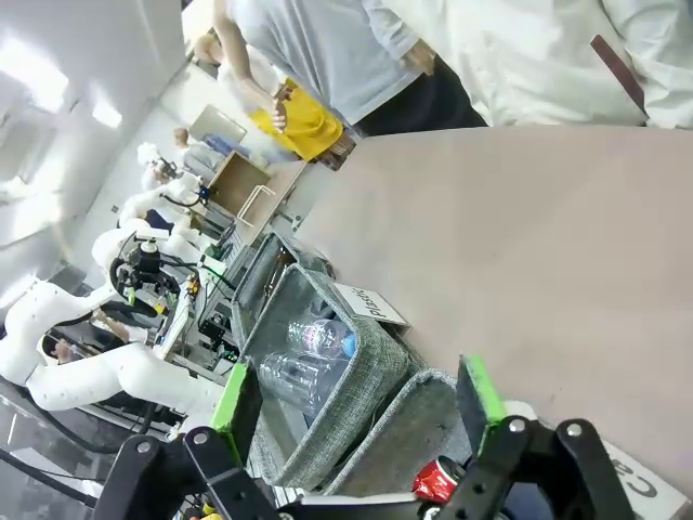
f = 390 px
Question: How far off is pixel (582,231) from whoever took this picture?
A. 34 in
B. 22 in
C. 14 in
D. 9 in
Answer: C

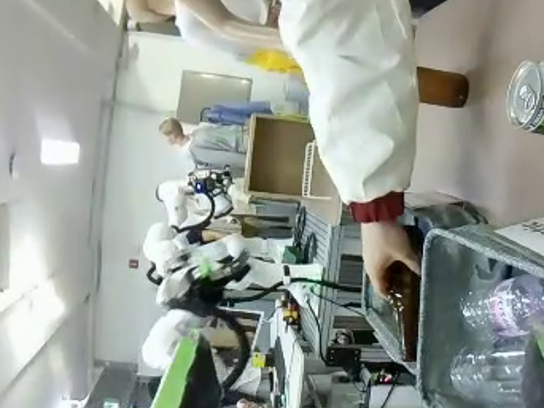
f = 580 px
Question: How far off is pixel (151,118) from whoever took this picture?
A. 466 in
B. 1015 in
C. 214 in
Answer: C

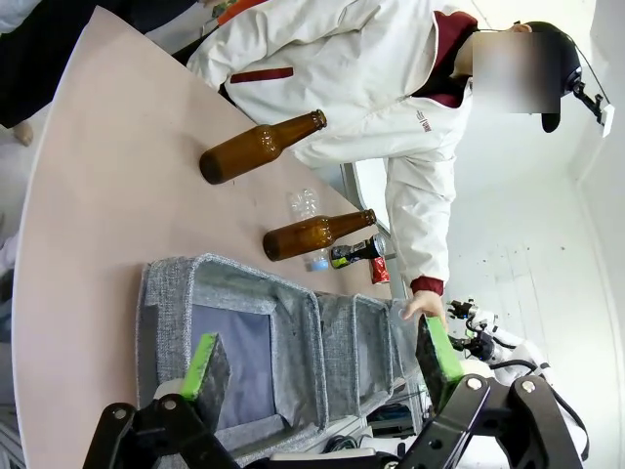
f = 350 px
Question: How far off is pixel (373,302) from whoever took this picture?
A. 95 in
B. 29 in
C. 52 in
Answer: B

